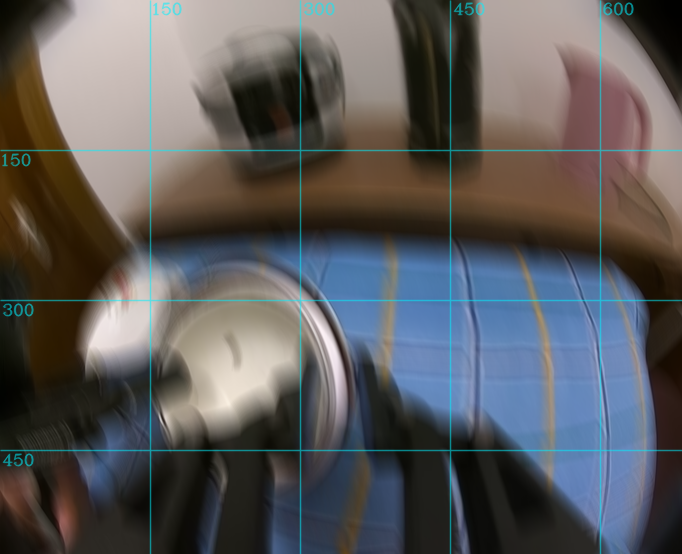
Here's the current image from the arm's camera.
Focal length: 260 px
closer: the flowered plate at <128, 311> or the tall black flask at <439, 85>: the tall black flask
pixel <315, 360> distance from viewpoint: 0.111 metres
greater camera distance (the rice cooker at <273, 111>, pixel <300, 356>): the rice cooker at <273, 111>
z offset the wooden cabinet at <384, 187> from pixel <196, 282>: 0.157 metres
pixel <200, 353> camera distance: 0.146 metres
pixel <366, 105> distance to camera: 0.500 metres
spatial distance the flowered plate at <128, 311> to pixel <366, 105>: 0.639 metres
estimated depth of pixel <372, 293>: 0.253 metres
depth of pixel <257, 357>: 0.149 metres
